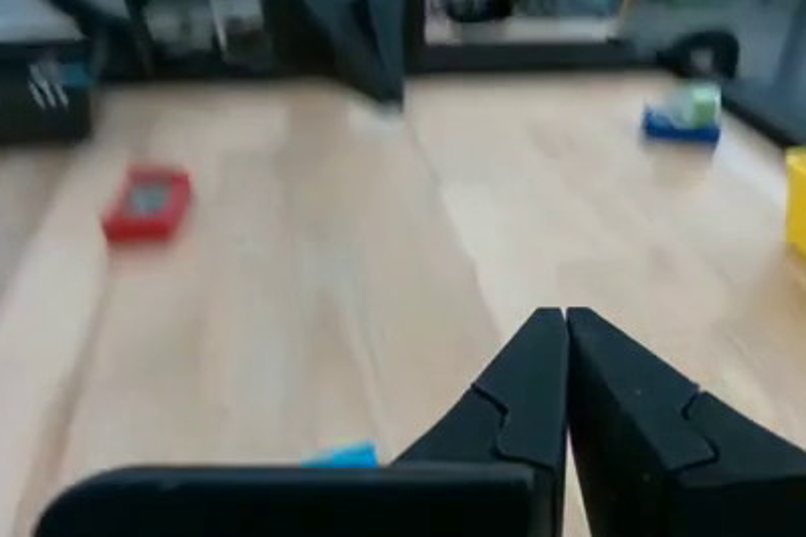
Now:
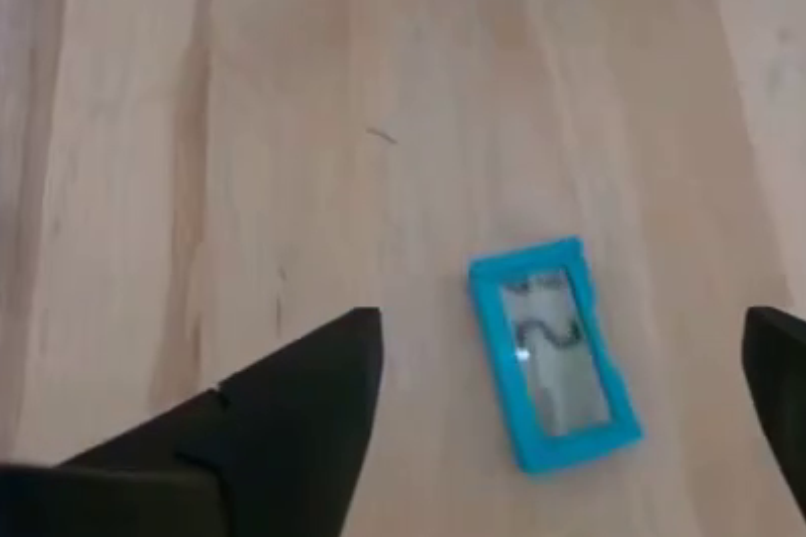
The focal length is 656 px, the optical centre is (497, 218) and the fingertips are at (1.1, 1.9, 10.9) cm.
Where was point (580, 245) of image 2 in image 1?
[373, 442]
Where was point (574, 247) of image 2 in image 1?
[368, 447]
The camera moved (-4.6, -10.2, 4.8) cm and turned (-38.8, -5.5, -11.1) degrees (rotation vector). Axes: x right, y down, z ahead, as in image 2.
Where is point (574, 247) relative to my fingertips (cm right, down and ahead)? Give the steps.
Same point in image 1: (368, 447)
Lens distortion: small
Without the rotation = (368, 447) rotated by (38.8, 5.5, 11.1) degrees = (436, -36)
Disparity in y = -36 - 247 = -283 px
Pixels from centre = -36 - 218 = -254 px
Depth = (focal length × move down - pixels from centre × move ahead) / disparity = (656 × (-10.2) - (-254) × 4.8) / (-283) = (-6691.2 - (-1219.2)) / (-283) = -5472 / (-283) = 19.3 cm
Right of the camera = (x - centre x) × depth / focal length = (574 - 497) × 19.3 / 656 = 2.3 cm
Down from the camera = (y - centre y) × depth / focal length = (247 - 218) × 19.3 / 656 = 0.9 cm
Offset = (right, down, depth) - fingertips = (2.3, 0.9, 19.3) - (1.1, 1.9, 10.9) = (1.2, -1.0, 8.4) cm
If I closed now, would that point be between the fingertips? no
